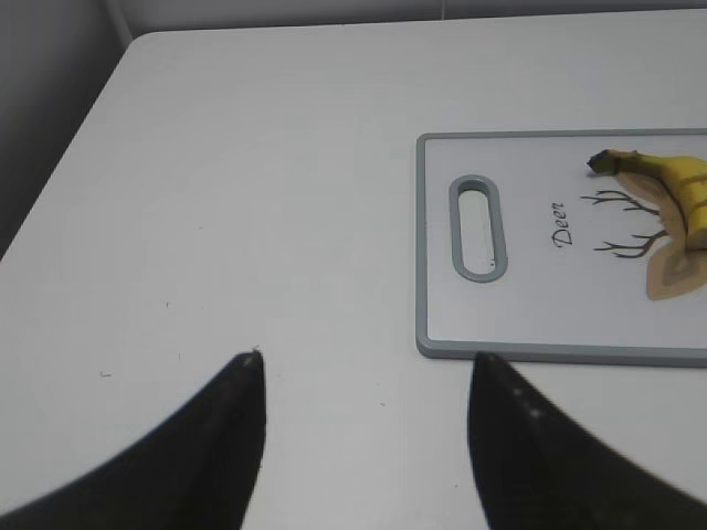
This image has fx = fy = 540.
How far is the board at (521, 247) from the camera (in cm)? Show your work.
Actual size ≈ 17.8 cm
Edge pixels: (417, 247), (661, 247)
Apparent size = 661 − 417 = 244 px
Distance from the camera = focal length × actual size ÷ apparent size = 540 × 17.8 ÷ 244 = 39.4 cm
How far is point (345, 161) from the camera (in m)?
0.499
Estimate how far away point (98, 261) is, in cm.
44.4
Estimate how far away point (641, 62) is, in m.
0.560
